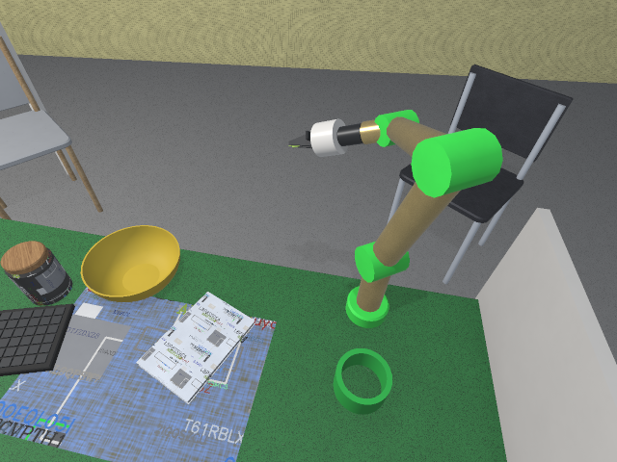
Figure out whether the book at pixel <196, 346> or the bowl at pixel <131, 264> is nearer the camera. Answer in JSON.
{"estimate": "book"}
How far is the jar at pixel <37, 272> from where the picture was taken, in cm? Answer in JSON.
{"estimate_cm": 65.4}
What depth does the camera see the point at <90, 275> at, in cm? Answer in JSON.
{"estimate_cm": 71.6}
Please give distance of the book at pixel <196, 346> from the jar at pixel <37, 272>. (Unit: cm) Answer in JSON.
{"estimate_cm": 31.9}
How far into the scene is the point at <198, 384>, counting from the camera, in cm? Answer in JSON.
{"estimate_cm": 61.2}
